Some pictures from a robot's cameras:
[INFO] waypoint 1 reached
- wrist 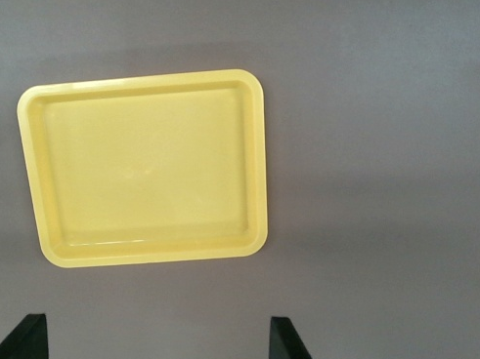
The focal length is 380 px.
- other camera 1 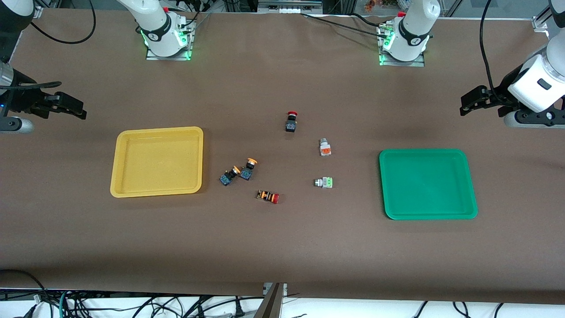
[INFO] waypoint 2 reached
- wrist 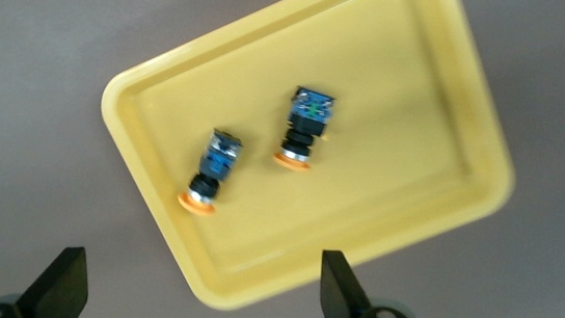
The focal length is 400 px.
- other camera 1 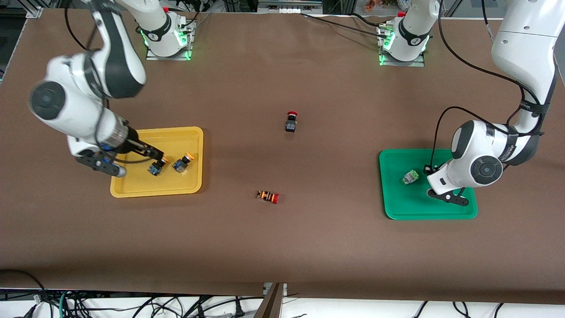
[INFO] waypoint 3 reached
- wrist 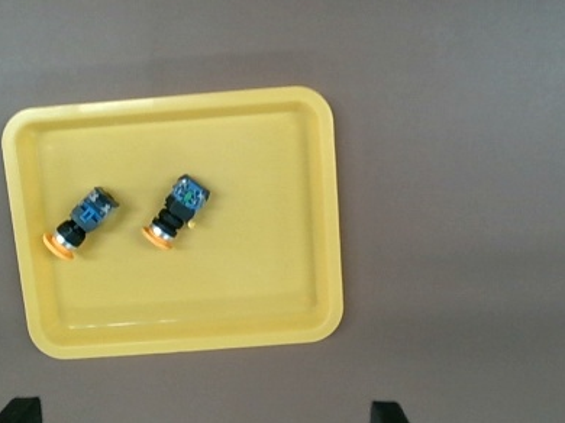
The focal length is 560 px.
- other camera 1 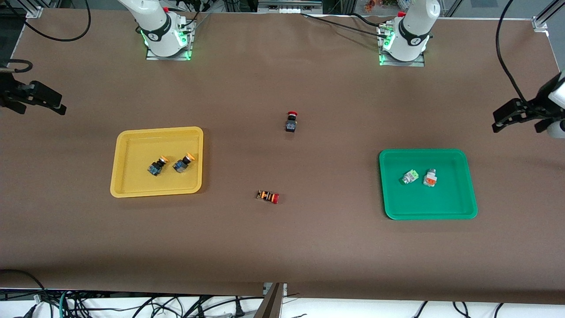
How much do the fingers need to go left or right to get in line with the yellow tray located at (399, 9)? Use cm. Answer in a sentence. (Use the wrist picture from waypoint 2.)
With respect to the gripper tips, the lateral displacement of the yellow tray located at (399, 9) is 16.6 centimeters right.
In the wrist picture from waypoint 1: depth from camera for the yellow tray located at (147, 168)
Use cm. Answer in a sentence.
The yellow tray located at (147, 168) lies at roughly 55.4 centimeters from the camera.
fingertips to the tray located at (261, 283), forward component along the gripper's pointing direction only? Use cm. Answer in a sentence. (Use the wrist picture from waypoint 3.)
The gripper's remaining advance to be level with the tray located at (261, 283) is 44.2 centimeters.
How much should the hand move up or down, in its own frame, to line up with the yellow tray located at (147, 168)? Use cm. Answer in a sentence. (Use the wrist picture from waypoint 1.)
The gripper's vertical error to the yellow tray located at (147, 168), expressed in its own frame, is 4.3 centimeters up.
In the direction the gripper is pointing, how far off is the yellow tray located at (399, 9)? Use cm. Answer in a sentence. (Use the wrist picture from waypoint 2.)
The forward offset of the yellow tray located at (399, 9) from the gripper's fingertips along the gripper's axis is 22.6 centimeters.
